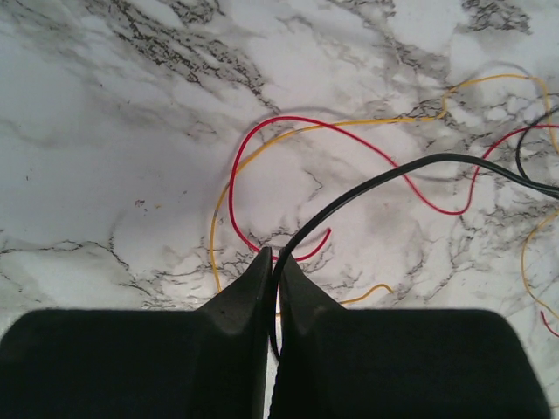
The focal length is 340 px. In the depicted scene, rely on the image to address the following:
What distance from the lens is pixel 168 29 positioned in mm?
144

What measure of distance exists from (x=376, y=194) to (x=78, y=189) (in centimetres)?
15.7

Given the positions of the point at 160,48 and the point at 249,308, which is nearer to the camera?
the point at 249,308

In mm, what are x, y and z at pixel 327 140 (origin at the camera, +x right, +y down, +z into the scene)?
(26, -38, 186)

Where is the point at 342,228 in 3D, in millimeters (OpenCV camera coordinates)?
(37, 10, 202)

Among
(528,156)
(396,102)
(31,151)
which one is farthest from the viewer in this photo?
(528,156)

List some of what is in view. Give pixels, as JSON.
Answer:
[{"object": "black wire", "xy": [393, 172]}, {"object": "red wire", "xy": [257, 128]}, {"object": "yellow wire", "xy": [348, 123]}]

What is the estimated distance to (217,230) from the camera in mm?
171

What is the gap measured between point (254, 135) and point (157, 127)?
0.04 meters

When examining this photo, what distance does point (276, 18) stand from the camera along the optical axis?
162 millimetres

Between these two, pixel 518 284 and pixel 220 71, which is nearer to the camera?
pixel 220 71

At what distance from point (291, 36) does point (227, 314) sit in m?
0.14

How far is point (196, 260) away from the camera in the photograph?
0.17 metres

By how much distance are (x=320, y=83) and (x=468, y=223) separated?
0.16 m

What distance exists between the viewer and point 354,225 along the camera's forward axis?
205 mm

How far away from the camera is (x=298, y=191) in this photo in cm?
18.5

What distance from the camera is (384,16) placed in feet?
0.61

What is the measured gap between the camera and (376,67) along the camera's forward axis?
7.47 inches
